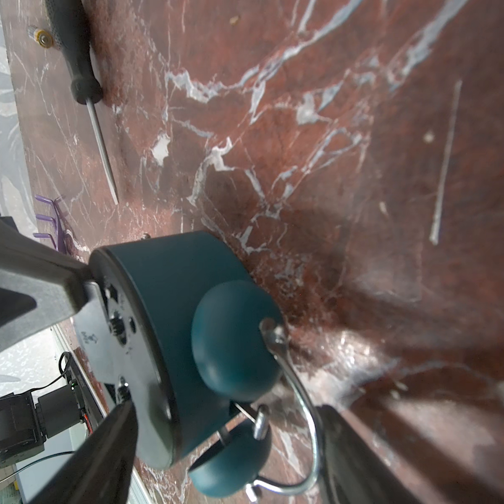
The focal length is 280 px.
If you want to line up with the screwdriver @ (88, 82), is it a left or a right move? Left
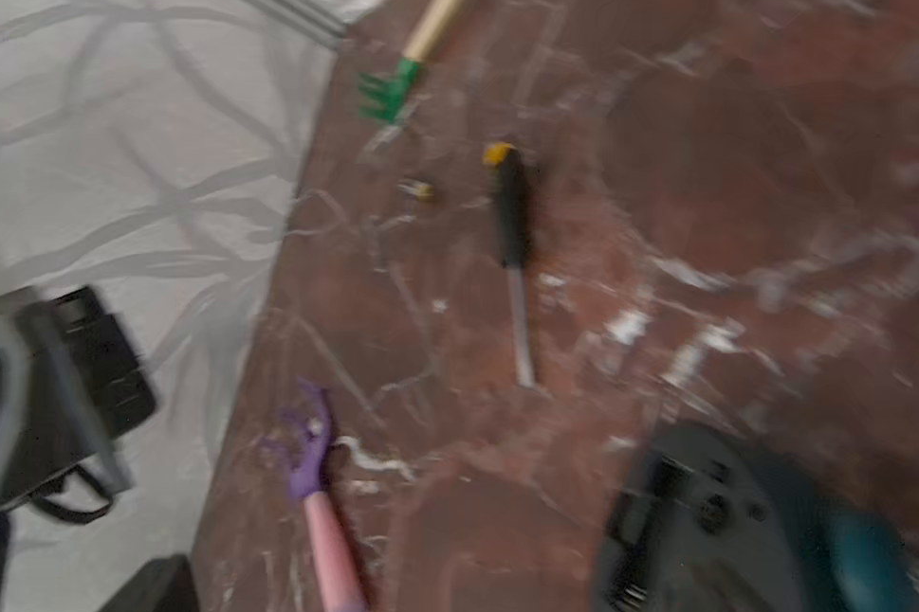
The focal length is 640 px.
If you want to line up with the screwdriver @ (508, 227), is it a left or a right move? Right
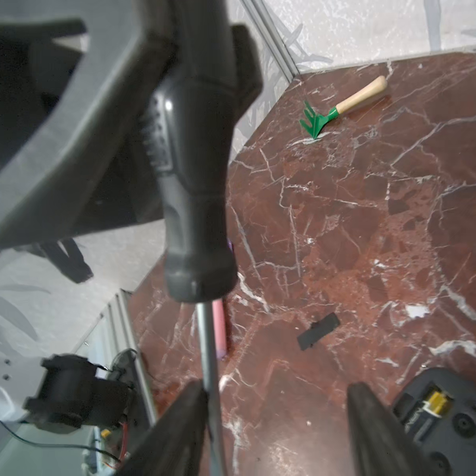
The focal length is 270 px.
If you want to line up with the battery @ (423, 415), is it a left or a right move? Right
